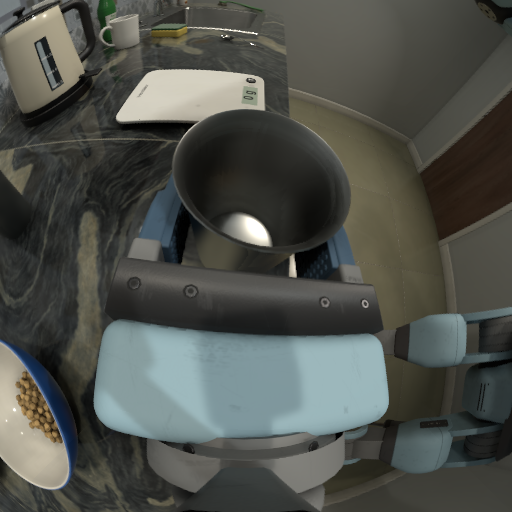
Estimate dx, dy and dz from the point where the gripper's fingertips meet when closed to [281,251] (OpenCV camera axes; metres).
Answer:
(0.012, 0.031, -0.057)

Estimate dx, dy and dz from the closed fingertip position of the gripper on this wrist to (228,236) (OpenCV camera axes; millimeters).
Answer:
(-4, 26, -57)

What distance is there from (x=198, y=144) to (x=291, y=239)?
0.077 meters

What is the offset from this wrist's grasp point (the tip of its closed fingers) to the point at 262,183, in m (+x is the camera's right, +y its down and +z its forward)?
(0.009, -0.015, 0.011)

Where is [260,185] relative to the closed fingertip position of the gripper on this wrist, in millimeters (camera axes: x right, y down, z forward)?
(7, -14, 13)

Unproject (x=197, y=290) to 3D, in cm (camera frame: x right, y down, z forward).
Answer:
(-1.7, 1.0, 6.3)

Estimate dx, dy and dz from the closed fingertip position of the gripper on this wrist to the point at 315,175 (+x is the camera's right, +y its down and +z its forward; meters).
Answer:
(0.035, -0.009, -0.021)

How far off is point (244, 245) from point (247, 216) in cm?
11.1

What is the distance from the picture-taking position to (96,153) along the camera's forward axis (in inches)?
8.82

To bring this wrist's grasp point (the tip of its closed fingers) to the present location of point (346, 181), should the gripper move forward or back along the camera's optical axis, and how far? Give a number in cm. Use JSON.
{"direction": "back", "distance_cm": 3.9}

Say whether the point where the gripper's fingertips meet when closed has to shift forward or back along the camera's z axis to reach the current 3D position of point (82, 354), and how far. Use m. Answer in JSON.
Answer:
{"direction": "forward", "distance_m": 0.029}

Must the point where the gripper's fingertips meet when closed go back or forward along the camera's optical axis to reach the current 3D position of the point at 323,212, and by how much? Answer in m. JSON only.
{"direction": "back", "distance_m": 0.027}

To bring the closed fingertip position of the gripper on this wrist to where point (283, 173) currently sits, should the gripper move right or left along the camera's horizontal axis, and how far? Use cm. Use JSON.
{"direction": "right", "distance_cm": 2.1}

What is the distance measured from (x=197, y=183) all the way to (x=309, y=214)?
0.062 meters

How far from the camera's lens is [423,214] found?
1592mm

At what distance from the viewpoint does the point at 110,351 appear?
0.151ft

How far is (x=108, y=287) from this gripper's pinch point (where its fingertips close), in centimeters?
16.5

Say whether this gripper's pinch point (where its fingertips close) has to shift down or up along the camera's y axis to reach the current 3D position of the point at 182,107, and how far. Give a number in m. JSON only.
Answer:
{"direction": "up", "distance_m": 0.177}

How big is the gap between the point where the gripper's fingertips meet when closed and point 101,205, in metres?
0.191

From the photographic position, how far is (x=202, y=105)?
25.9 cm
